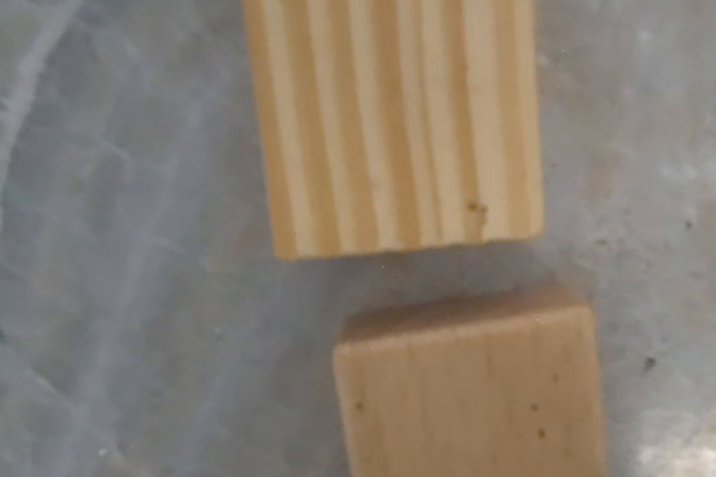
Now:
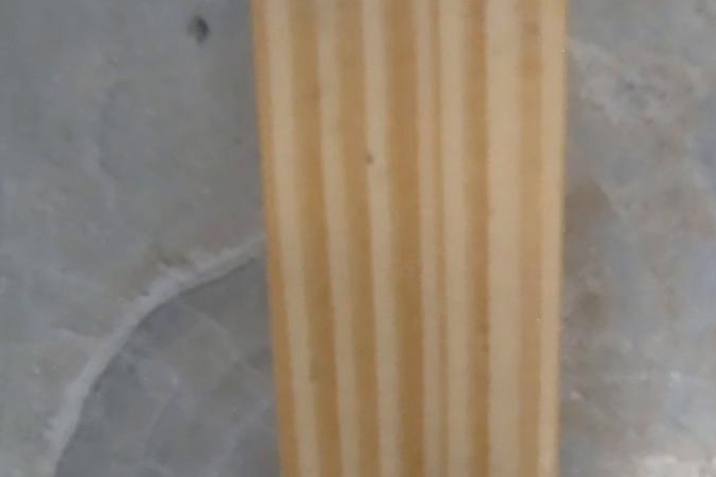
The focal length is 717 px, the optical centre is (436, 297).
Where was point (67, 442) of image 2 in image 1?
[23, 125]
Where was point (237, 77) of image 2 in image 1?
out of view
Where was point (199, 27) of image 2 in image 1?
out of view
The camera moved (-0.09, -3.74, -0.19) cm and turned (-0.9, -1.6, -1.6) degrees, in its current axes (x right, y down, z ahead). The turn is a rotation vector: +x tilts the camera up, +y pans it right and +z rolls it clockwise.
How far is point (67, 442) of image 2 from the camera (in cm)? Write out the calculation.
Match in image 1: (23, 125)
Lens distortion: small, but non-square pixels can throw off triangulation
Estimated depth ~ 8.5 cm
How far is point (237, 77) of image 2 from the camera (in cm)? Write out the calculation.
Match in image 1: out of view, so can't triangulate
Estimated depth ~ 7.7 cm
